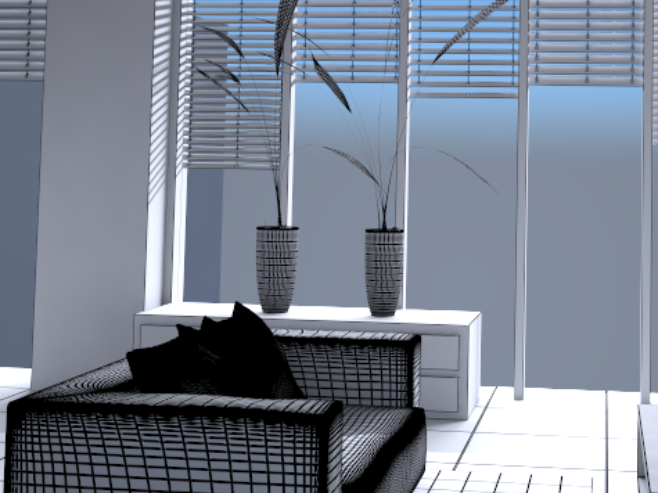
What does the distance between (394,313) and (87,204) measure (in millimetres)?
1738

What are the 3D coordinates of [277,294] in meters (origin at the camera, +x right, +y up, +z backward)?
(-0.25, -0.23, -6.33)

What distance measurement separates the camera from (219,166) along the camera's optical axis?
688cm

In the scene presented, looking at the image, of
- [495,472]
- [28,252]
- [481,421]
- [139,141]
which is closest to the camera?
[495,472]

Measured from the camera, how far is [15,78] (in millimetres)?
7158

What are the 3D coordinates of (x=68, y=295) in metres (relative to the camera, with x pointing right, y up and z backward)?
(-1.36, -0.24, -6.70)

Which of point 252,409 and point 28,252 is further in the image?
point 28,252

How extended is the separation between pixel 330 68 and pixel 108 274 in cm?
160

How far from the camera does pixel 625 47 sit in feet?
20.9

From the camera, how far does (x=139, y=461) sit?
340cm

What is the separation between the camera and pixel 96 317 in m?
6.68

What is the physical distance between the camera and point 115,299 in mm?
6646

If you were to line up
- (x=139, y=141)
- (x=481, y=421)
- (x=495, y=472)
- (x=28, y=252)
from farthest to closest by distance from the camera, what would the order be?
(x=28, y=252) > (x=139, y=141) > (x=481, y=421) > (x=495, y=472)

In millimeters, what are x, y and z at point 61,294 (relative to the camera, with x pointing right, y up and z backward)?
(-1394, -235, -6712)

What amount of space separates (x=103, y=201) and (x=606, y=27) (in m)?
2.83

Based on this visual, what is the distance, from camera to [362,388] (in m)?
4.70

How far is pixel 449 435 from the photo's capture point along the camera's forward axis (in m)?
5.62

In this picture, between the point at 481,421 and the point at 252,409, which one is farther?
the point at 481,421

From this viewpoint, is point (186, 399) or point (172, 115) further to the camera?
point (172, 115)

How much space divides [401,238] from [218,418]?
299cm

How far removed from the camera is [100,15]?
6585 mm

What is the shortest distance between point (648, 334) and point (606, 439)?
0.97m

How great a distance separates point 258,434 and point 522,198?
11.1 ft
